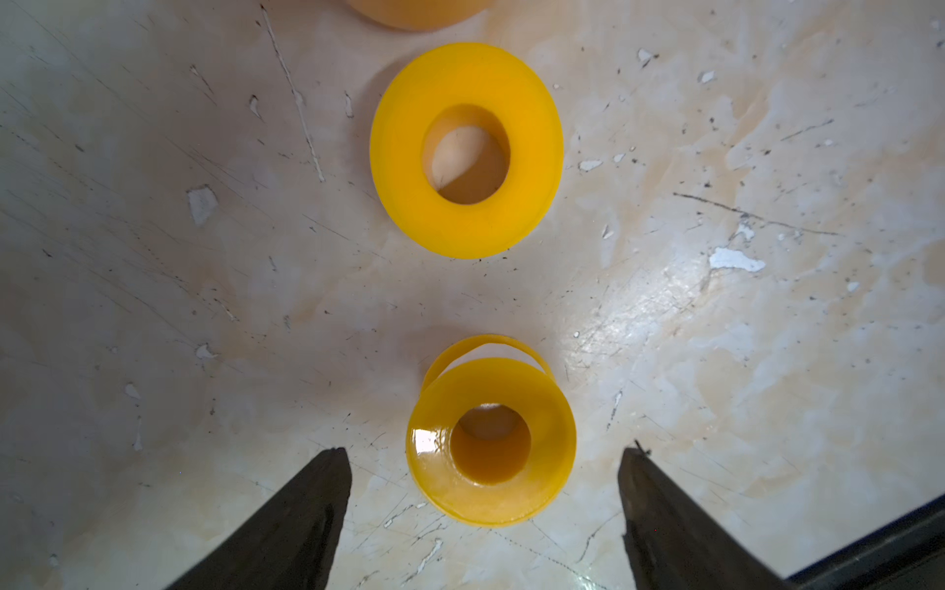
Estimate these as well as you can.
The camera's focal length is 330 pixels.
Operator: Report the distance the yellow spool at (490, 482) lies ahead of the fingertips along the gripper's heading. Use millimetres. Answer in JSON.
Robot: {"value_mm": 9}
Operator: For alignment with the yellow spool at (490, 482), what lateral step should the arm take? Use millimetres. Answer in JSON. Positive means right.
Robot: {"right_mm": 5}
